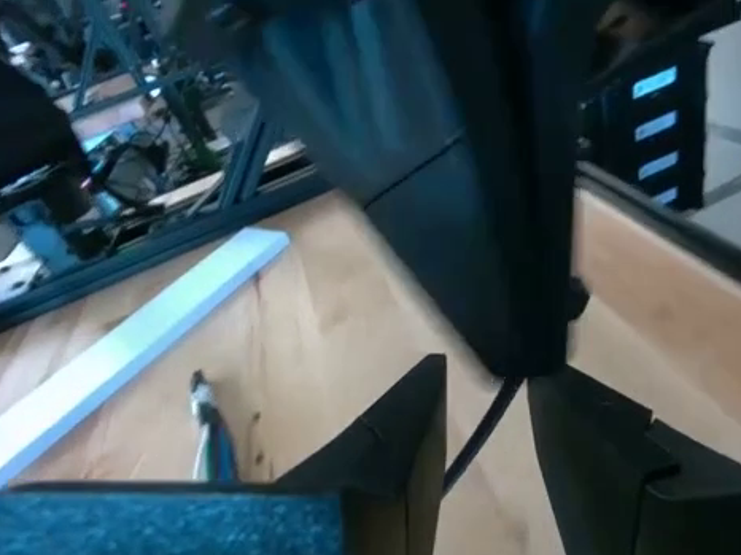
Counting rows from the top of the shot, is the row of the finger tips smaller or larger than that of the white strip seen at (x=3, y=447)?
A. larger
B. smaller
B
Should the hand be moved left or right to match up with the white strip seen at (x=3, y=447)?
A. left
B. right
A
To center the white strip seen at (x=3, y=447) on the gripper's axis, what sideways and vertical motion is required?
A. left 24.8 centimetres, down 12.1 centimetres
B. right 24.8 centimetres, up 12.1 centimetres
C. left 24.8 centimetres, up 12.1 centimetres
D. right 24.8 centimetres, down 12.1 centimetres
A
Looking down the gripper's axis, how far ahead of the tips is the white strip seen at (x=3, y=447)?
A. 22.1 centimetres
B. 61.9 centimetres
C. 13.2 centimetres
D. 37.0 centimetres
C
